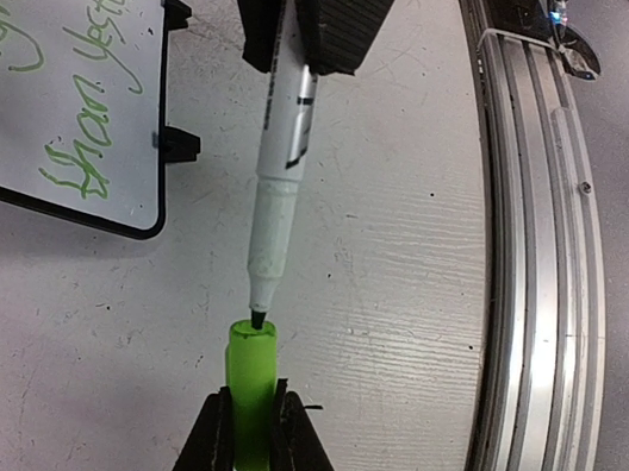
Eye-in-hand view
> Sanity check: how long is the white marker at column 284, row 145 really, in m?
approx. 0.063 m
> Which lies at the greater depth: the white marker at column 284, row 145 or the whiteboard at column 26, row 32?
the whiteboard
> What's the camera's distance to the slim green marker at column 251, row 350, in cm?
approx. 8.5 cm
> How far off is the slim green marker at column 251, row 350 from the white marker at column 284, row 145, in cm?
approx. 4.5 cm
